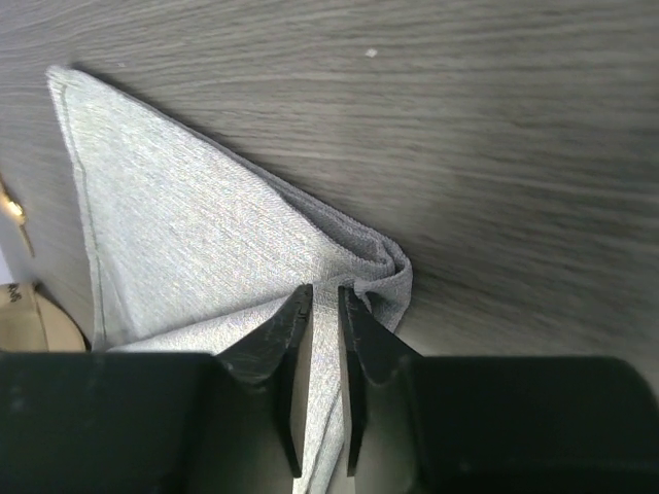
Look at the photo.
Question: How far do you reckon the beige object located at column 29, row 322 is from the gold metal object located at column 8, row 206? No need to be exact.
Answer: 14 cm

